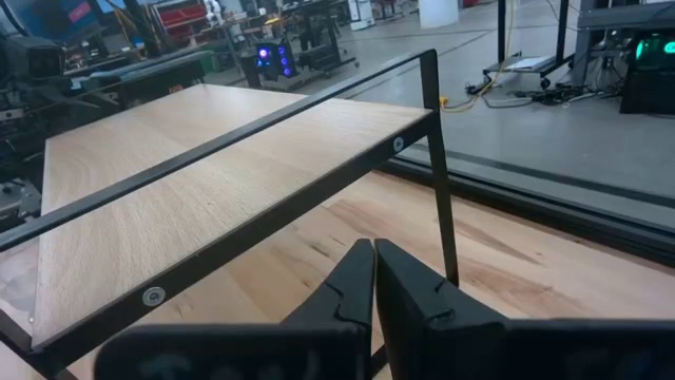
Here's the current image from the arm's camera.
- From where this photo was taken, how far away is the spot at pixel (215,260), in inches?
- 5.2 in
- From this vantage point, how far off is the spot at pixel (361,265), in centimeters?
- 8.3 cm
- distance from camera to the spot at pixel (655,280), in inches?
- 9.4 in
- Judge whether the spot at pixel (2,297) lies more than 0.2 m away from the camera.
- yes
